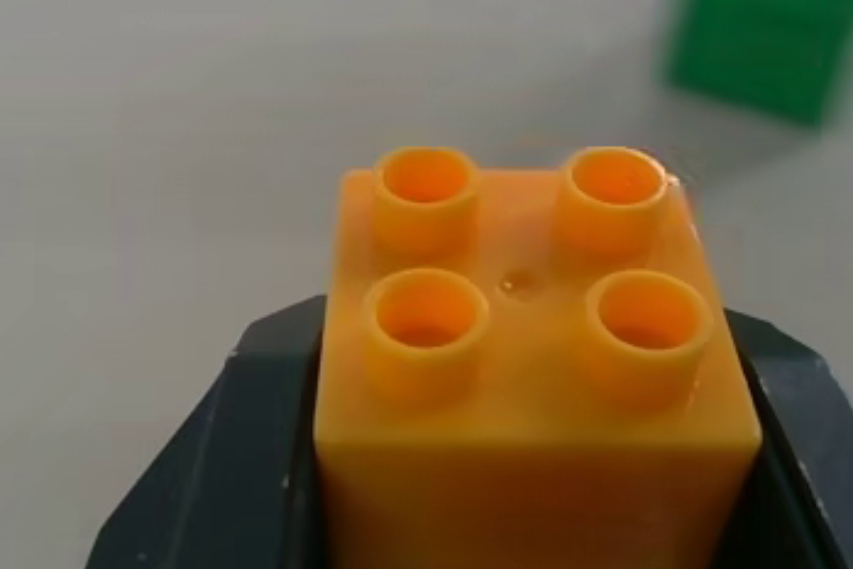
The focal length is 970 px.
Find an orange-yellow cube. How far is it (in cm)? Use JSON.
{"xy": [541, 435], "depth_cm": 6.7}
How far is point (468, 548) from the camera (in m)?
0.074
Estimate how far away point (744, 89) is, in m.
0.176
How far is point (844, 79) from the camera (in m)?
0.184
